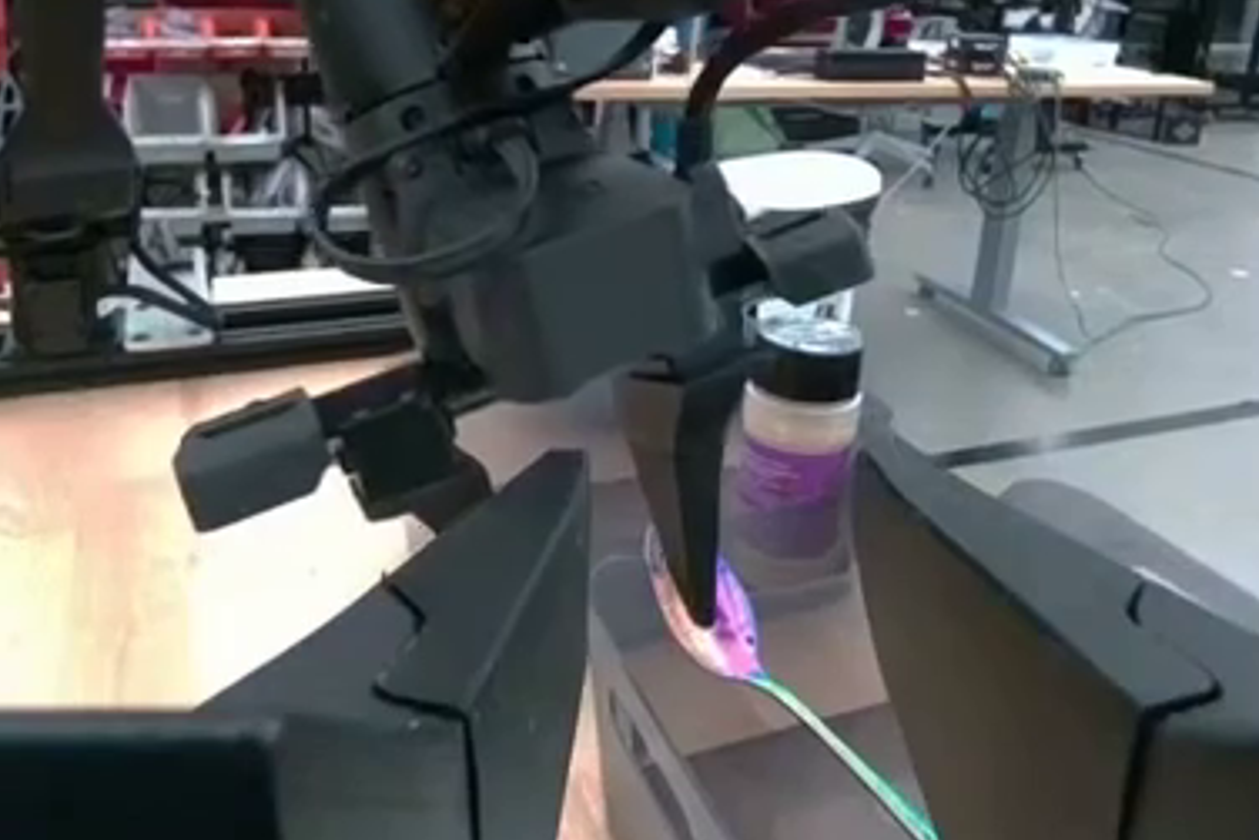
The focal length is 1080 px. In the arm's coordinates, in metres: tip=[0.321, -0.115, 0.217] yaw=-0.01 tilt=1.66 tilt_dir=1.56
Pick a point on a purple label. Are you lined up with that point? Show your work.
Purple label: at (795, 450)
Spot straight below the gripper: below the image
Offset right in the image: about 0.063 m
Offset up in the image: about 0.296 m
Image right, in the arm's axes = (cos(yaw), sin(yaw)) = (cos(-0.01), sin(-0.01)) = (1.000, -0.010)
Image up, in the arm's axes = (-sin(yaw), cos(yaw)) = (0.010, 1.000)
Move = offset right * image right + offset up * image up = 0.063 * (1.000, -0.010) + 0.296 * (0.010, 1.000) = (0.066, 0.295) m
Goal = tip + move = (0.321, -0.115) + (0.066, 0.295) = (0.387, 0.180) m
Length of the move = sqrt(0.066^2 + 0.295^2) = 0.302 m
Lined up (within 0.02 m)? 0.302 >= 0.02, so no
